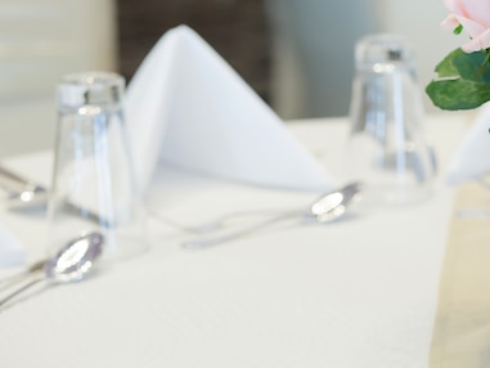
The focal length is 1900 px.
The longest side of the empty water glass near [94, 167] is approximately 0.15 metres.
